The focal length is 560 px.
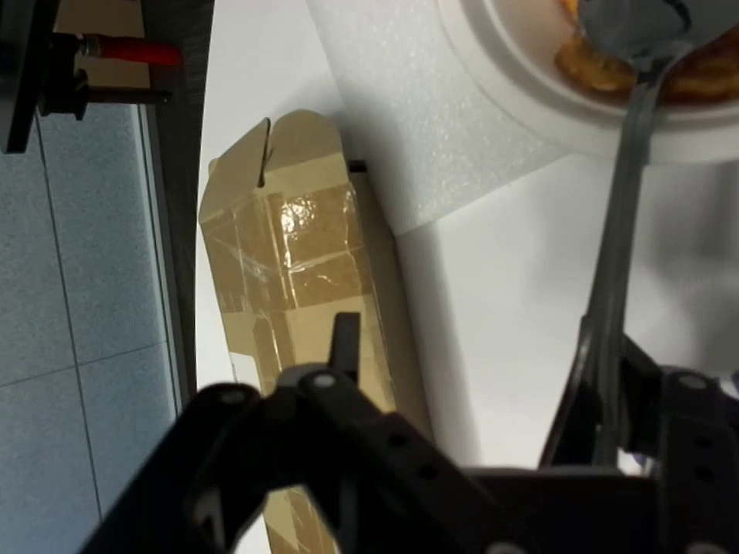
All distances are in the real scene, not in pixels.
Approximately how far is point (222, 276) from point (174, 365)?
6.866ft

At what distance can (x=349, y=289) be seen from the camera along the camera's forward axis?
0.242m

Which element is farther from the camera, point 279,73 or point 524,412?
point 279,73

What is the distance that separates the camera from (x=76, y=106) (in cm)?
54.7

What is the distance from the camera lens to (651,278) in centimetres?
20.1

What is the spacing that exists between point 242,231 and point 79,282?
1.940 metres

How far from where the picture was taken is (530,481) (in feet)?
0.309

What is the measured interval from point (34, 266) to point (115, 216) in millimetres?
315

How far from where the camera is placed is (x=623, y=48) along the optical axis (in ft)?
0.480

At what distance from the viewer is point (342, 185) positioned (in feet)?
0.776

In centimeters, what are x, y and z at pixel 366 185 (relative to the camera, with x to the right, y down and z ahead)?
(-0.2, -4.5, 27.4)

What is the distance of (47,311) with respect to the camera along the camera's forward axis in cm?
190.6

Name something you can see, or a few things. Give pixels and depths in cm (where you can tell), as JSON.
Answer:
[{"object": "spoon", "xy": [618, 231]}, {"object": "white bowl", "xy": [558, 122], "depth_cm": 15.6}]

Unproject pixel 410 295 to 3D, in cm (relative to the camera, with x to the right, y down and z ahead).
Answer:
(2.1, 1.0, 28.9)

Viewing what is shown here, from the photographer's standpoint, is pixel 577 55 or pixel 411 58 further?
pixel 411 58

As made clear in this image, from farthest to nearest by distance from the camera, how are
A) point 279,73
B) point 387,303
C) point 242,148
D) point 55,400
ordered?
point 55,400 > point 279,73 > point 242,148 > point 387,303

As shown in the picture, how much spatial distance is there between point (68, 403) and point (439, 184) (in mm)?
2131

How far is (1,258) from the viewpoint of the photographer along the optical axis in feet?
5.863
